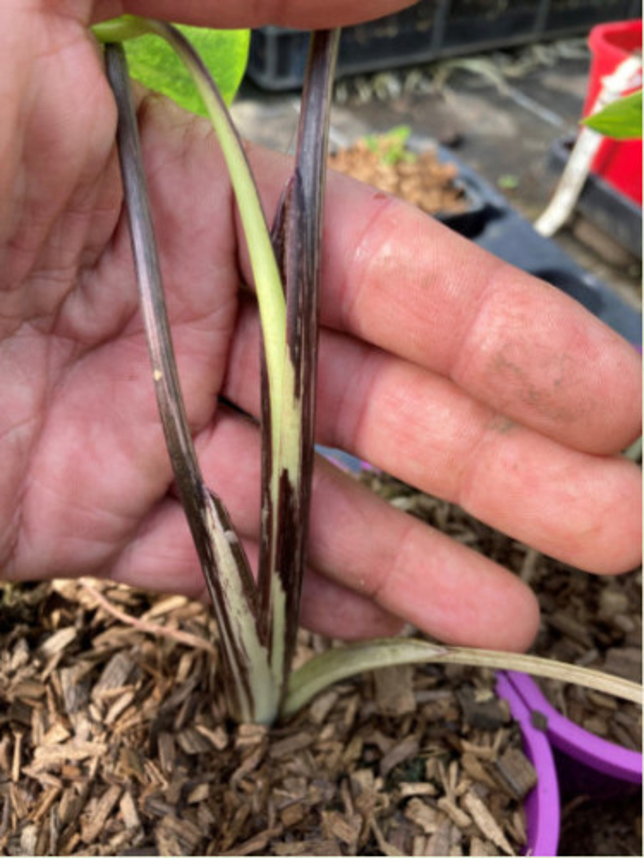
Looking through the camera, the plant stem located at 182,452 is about 258mm away.
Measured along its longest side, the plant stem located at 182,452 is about 130mm.
